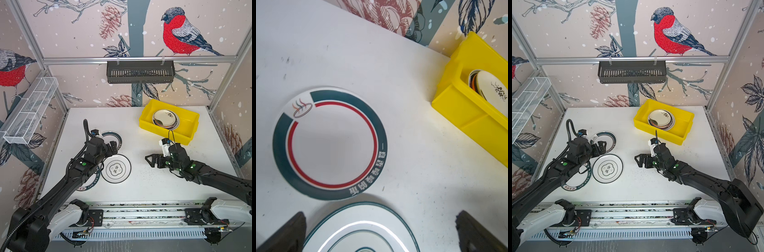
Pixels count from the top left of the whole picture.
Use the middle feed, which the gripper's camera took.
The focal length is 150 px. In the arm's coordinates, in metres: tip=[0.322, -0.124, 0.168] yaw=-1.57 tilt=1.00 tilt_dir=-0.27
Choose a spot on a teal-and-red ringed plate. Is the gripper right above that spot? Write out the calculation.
Teal-and-red ringed plate: at (331, 144)
Spot straight below the gripper: (338, 219)
Gap right in the image ~ -0.023 m
Gap up in the image ~ 0.103 m
Image right, in the arm's axes = (cos(yaw), sin(yaw)) = (cos(-1.57), sin(-1.57)) = (0.001, -1.000)
Image up, in the arm's axes = (-sin(yaw), cos(yaw)) = (1.000, 0.001)
Move = gap right * image right + gap up * image up = -0.023 * (0.001, -1.000) + 0.103 * (1.000, 0.001) = (0.103, 0.023) m
New position = tip + move = (0.322, -0.124) + (0.103, 0.023) = (0.425, -0.101) m
Distance to move = sqrt(0.103**2 + 0.023**2) = 0.106 m
Lined up (within 0.02 m)? 0.106 >= 0.02, so no
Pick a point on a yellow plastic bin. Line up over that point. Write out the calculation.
Yellow plastic bin: at (494, 130)
Spot straight below the gripper: (338, 219)
Gap right in the image ~ 0.320 m
Gap up in the image ~ 0.164 m
Image right, in the arm's axes = (cos(yaw), sin(yaw)) = (cos(-1.57), sin(-1.57)) = (0.001, -1.000)
Image up, in the arm's axes = (-sin(yaw), cos(yaw)) = (1.000, 0.001)
Move = gap right * image right + gap up * image up = 0.320 * (0.001, -1.000) + 0.164 * (1.000, 0.001) = (0.164, -0.320) m
New position = tip + move = (0.322, -0.124) + (0.164, -0.320) = (0.486, -0.444) m
Distance to move = sqrt(0.164**2 + (-0.320)**2) = 0.360 m
Already lined up (within 0.02 m)? 0.360 >= 0.02, so no
